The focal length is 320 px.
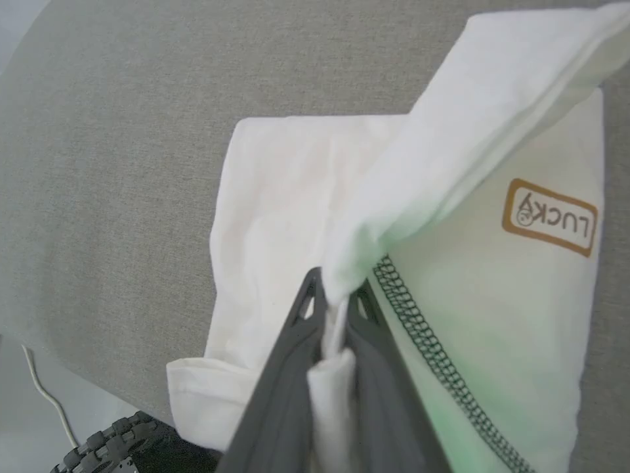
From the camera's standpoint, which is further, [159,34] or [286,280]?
[159,34]

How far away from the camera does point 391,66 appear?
19.8 centimetres

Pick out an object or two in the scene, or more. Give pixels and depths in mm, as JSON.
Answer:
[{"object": "label", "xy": [550, 215], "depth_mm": 124}]

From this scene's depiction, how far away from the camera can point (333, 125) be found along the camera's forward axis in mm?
186

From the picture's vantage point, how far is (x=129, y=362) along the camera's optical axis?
0.720ft

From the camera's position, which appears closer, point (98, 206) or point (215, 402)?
point (215, 402)

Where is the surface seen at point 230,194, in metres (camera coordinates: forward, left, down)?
(0.198, 0.051, -0.026)

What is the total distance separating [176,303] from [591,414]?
8.93 inches

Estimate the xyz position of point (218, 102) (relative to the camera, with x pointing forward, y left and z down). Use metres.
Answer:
(0.239, 0.071, -0.098)

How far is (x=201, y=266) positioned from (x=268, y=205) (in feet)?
0.207

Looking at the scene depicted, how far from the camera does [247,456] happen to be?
5.2 centimetres

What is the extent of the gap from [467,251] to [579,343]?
0.061m

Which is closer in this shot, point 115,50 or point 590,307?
point 590,307

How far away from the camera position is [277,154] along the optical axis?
0.193 meters

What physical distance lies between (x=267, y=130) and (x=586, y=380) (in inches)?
8.16

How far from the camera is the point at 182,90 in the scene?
0.843 feet

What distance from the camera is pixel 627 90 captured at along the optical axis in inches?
5.89

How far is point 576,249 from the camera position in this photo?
0.123m
